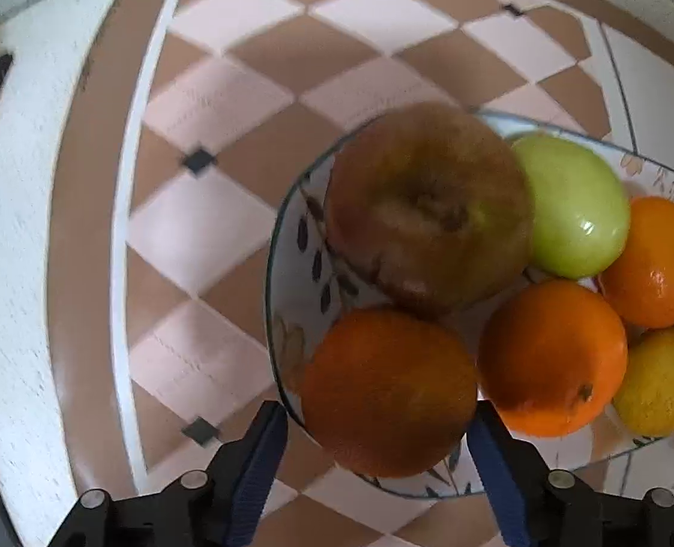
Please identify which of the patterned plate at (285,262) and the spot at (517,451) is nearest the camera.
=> The spot at (517,451)
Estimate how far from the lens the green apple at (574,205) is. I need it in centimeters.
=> Roughly 10.4cm
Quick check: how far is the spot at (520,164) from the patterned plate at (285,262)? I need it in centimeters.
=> Roughly 8.2cm
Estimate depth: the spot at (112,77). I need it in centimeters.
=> Roughly 15.2cm
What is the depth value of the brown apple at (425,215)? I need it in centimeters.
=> Roughly 8.9cm
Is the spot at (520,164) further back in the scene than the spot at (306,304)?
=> No
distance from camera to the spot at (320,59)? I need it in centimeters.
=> Roughly 15.9cm
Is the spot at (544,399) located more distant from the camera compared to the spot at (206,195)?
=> No
